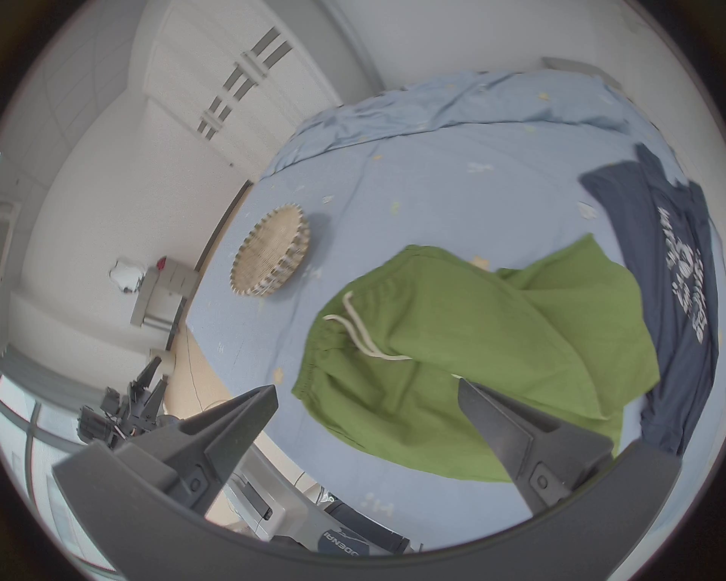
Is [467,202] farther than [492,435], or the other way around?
[467,202]

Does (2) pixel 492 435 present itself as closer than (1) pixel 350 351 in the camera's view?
Yes

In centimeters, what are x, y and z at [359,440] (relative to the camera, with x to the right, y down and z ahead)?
(-0.3, 20.1, 22.4)

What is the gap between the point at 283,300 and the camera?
45.2 centimetres

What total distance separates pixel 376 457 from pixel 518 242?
0.388 metres

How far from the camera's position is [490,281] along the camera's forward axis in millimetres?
224

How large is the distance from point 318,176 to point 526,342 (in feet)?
2.429

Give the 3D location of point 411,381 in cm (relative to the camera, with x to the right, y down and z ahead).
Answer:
(6.7, 12.4, 24.8)

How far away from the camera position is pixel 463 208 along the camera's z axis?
1.044 feet

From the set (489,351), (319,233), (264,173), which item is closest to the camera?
(489,351)

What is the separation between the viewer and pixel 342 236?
0.438 m

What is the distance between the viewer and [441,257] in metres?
0.274

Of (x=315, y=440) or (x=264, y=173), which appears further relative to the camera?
(x=264, y=173)

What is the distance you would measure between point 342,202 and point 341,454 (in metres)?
0.549

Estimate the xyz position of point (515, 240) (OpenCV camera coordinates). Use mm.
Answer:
(241, -79, 253)

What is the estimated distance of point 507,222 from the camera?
10.58 inches

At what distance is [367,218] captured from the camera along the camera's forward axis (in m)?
0.425

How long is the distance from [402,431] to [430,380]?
7.6 cm

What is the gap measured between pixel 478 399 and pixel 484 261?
0.259 meters

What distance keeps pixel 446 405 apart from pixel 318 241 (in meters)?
0.431

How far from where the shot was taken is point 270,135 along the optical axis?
49.34 inches

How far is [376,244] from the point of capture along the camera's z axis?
1.254ft

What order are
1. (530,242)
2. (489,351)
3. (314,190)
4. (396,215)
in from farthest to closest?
(314,190), (396,215), (530,242), (489,351)
